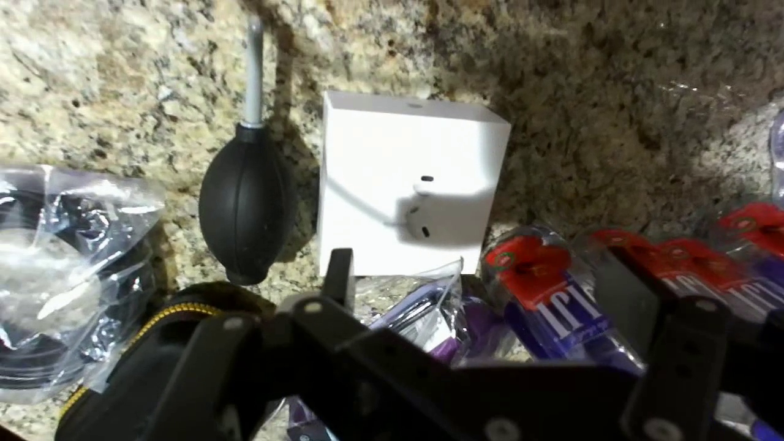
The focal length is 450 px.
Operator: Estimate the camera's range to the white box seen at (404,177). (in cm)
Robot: Maybe 24.9 cm.
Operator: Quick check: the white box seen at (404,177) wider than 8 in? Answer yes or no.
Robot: no
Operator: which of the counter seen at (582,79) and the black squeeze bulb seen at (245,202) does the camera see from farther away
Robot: The counter is further.
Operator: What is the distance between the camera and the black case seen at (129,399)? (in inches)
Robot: 10.4 in.
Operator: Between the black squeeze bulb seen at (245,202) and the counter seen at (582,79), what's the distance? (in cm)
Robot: Just about 22.9 cm.
